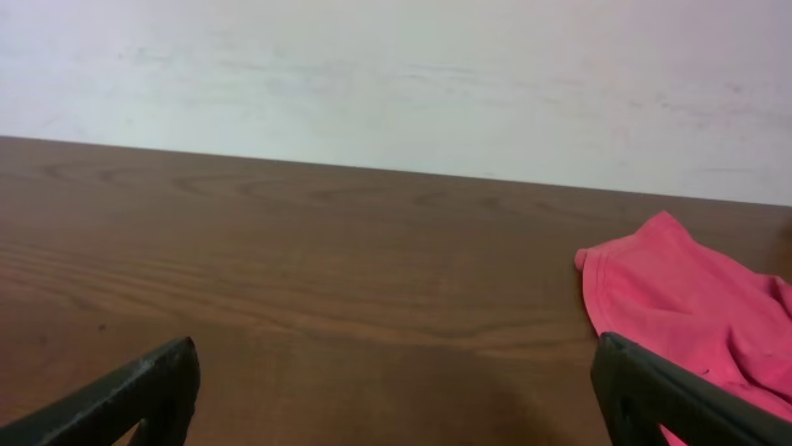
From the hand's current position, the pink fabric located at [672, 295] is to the right.
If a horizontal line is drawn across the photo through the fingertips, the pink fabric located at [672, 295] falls above it.
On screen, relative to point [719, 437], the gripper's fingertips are higher.
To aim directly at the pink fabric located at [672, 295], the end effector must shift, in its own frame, down.
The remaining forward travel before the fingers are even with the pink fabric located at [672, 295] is 8.9 inches.
